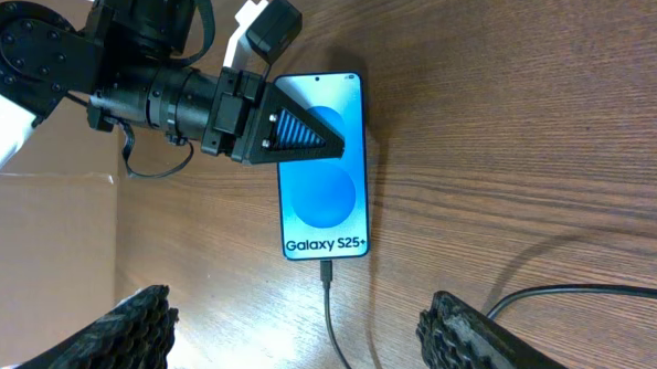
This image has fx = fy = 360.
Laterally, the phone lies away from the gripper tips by 0.6 inches right.
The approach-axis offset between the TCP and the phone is 7.7 inches.
